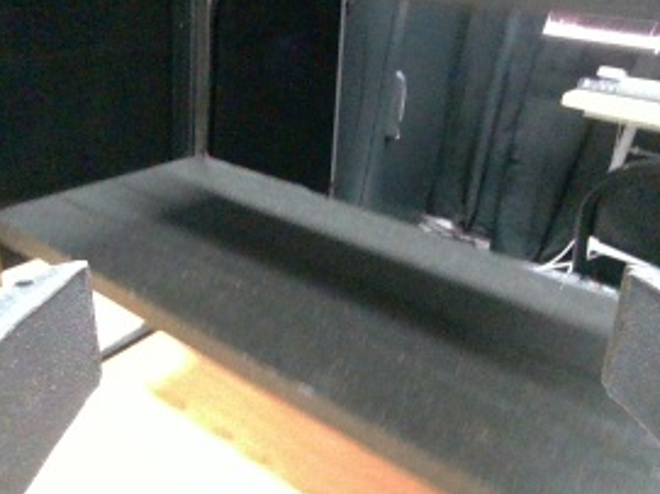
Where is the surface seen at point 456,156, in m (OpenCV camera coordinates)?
(0.536, -0.384, 2.281)

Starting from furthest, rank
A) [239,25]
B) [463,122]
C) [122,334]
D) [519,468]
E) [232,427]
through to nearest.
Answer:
[463,122]
[239,25]
[122,334]
[232,427]
[519,468]

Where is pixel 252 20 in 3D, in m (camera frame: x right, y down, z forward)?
(-0.203, -0.587, 1.356)

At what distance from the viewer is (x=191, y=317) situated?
220 millimetres

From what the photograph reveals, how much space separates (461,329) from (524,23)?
208.7cm

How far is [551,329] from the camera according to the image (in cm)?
24.1

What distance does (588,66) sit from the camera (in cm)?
192.1

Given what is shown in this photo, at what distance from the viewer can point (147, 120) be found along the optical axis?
130.1 centimetres

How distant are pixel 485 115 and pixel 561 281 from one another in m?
2.029

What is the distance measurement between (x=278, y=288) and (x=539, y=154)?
6.768 feet

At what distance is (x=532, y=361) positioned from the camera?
21.9 centimetres

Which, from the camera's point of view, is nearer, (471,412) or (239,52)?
(471,412)

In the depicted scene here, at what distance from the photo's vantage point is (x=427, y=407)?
188 millimetres

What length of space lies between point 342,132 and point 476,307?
1.359 m

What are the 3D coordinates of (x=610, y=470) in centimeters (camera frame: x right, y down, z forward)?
(8.9, 7.1, 17.2)

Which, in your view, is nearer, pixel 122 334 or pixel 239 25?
pixel 122 334

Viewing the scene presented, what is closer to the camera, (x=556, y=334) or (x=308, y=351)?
(x=308, y=351)

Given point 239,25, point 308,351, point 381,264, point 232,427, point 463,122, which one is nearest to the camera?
point 308,351

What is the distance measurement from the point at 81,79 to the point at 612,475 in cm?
121.5

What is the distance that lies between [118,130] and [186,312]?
1.144m

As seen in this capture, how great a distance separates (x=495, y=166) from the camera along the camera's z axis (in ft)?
7.220

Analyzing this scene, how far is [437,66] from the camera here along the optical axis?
1.950 meters

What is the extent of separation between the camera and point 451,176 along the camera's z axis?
7.598ft
